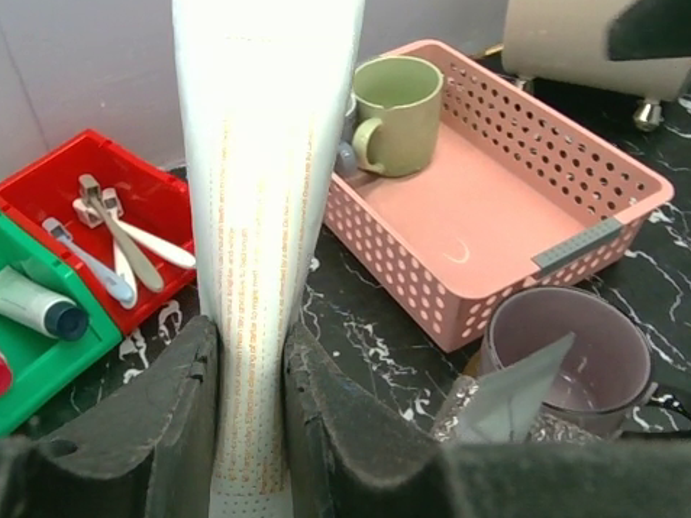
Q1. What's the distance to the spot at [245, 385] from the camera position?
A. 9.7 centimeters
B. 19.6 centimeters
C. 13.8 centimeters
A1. C. 13.8 centimeters

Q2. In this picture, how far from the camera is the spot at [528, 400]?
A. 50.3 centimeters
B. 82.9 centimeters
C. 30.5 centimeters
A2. C. 30.5 centimeters

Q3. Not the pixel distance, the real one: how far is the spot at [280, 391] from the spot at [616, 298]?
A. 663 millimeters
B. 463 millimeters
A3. B. 463 millimeters

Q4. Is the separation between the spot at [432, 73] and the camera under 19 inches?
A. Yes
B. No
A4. B. No

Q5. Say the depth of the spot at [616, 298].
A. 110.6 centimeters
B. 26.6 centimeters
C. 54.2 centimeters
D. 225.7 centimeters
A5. C. 54.2 centimeters

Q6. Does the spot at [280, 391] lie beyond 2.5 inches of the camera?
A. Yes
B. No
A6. A. Yes

